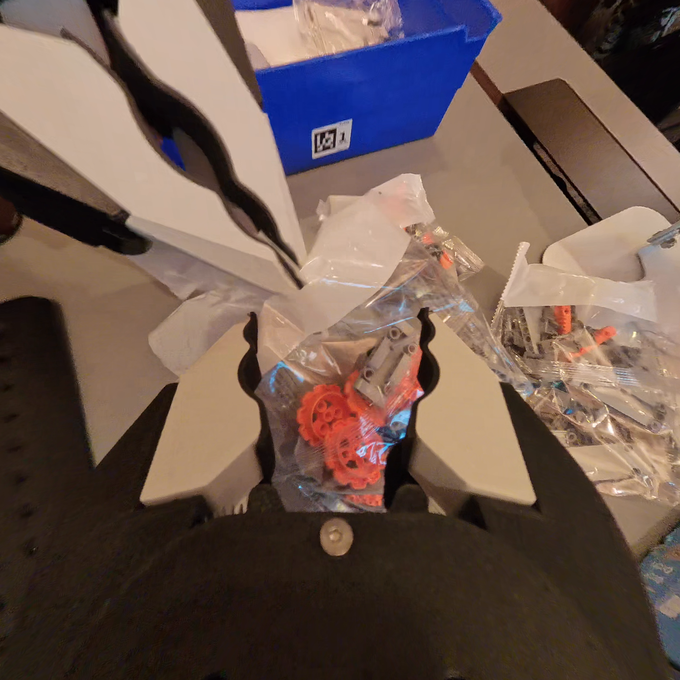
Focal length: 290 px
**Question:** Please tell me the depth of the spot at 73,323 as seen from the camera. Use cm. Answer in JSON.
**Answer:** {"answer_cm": 23.7}

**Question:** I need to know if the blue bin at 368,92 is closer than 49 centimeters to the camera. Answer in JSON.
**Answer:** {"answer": true}

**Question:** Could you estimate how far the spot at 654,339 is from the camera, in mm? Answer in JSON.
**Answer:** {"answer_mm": 254}

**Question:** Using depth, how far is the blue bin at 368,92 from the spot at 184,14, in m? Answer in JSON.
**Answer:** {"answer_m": 0.207}

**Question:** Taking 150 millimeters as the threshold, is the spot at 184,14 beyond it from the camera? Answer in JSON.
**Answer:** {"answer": false}

